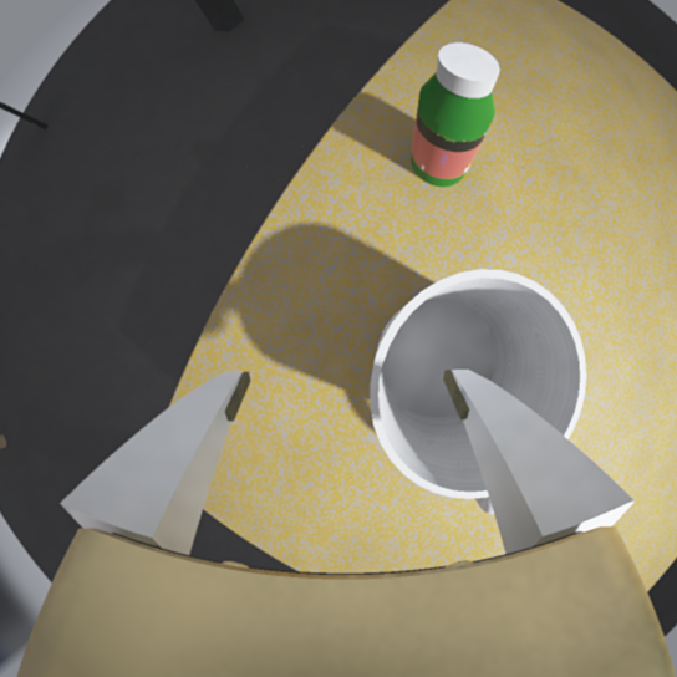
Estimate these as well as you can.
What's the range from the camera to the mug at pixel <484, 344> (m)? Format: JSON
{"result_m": 0.204}

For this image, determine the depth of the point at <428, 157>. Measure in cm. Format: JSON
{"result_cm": 17.2}

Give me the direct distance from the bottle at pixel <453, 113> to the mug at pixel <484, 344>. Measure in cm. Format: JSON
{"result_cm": 15.1}

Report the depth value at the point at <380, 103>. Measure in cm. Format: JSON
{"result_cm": 20.8}

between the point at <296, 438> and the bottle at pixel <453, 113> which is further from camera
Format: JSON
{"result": "point at <296, 438>"}

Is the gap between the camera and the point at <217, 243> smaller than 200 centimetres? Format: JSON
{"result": true}

